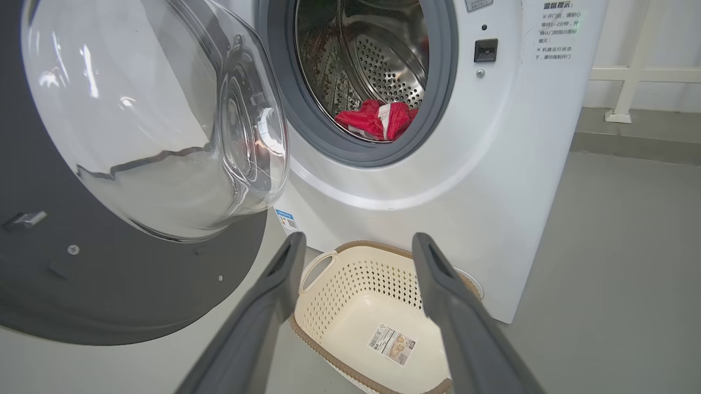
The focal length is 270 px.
I'd like the distance from the camera to the spot at pixel (378, 215).
A) 52.1 centimeters B) 29.9 centimeters
A
I'd like the distance from the camera to the spot at pixel (463, 109).
A) 34.0 centimeters B) 73.9 centimeters
A
I'd like the distance from the camera to the spot at pixel (533, 168).
A) 31.6 centimeters B) 64.7 centimeters C) 15.4 centimeters D) 132.4 centimeters
A
I'd like the distance from the camera to the spot at pixel (650, 255).
A) 58.2 centimeters B) 36.9 centimeters
A
I'd like the distance from the camera to the spot at pixel (449, 203).
A) 108.0 centimeters B) 41.2 centimeters C) 66.7 centimeters D) 25.4 centimeters
B
I'd like the distance from the camera to the spot at pixel (528, 218).
A) 35.5 centimeters B) 18.8 centimeters
A
